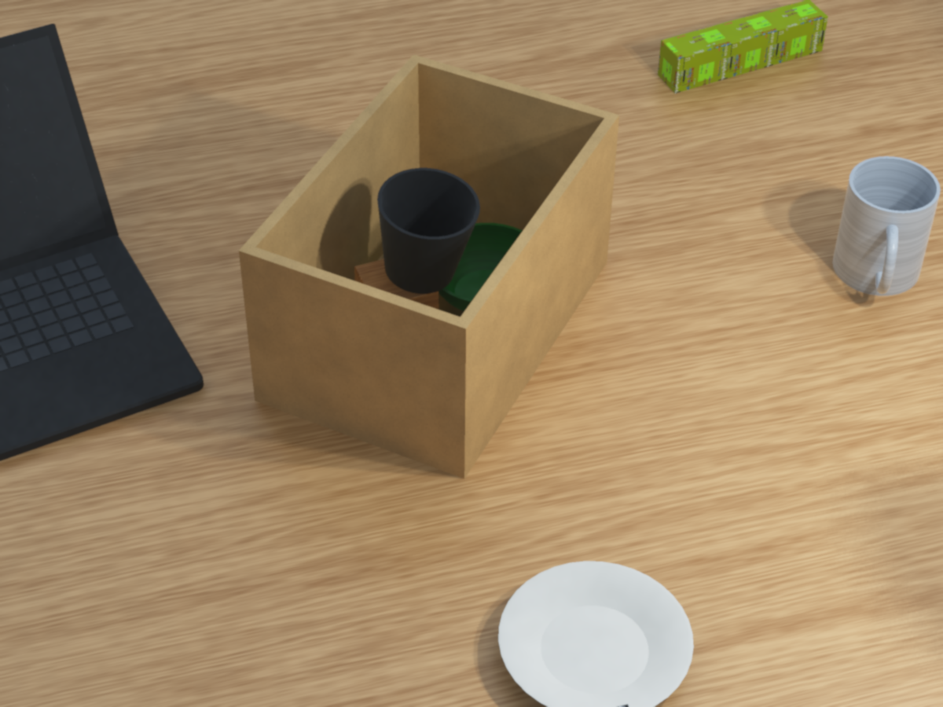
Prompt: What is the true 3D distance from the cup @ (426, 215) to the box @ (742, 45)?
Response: 0.48m

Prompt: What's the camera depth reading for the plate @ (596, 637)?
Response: 1.35m

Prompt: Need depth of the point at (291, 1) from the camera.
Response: 1.97m

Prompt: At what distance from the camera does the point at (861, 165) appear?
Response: 1.61m

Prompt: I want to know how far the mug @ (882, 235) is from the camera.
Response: 1.58m

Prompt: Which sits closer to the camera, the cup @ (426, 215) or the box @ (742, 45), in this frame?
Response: The cup

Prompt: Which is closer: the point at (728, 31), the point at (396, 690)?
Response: The point at (396, 690)

